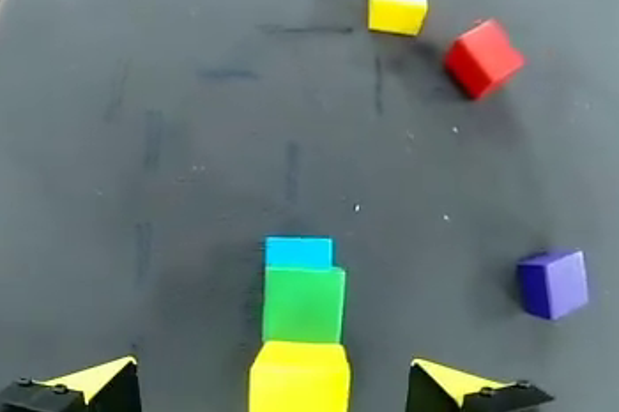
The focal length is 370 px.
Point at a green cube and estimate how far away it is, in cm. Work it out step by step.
Position in the image: (303, 299)
Opposite edges: (264, 305), (342, 305)
Span in pixels = 342 - 264 = 78 px
Real span: about 2.9 cm
Depth = focal length * real span / span in pixels = 370 * 2.9 / 78 = 13.8 cm
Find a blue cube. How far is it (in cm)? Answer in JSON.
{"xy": [550, 278], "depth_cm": 14.9}
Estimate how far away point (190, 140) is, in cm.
20.8
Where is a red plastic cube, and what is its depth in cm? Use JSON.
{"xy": [480, 61], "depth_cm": 15.8}
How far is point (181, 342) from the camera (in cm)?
20.2
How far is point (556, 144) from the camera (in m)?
0.18
